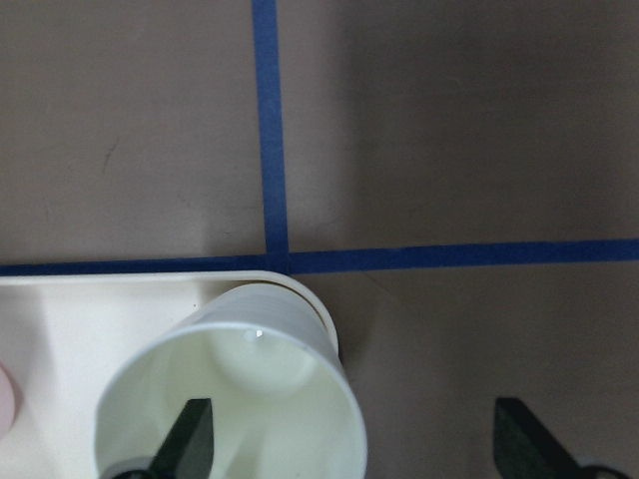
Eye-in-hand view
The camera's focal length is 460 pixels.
Q1. Is the spot at pixel [243, 346] further back in the scene than the spot at pixel [166, 348]?
A1. Yep.

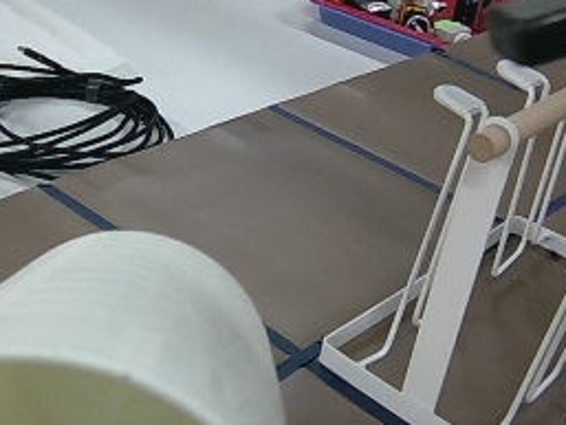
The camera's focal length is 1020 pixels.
Q2. Is the spot at pixel [379, 56] further back in the scene than the spot at pixel [483, 371]?
A2. Yep.

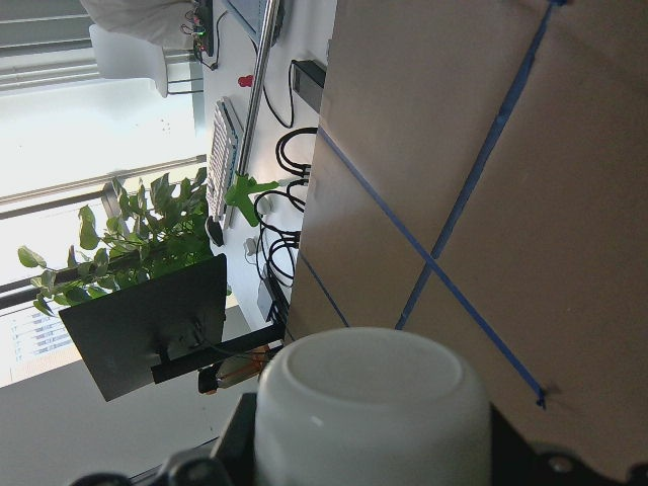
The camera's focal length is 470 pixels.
Q3. Is the cup located at [375, 406] further back in the scene than the spot at pixel [432, 175]?
A3. Nope.

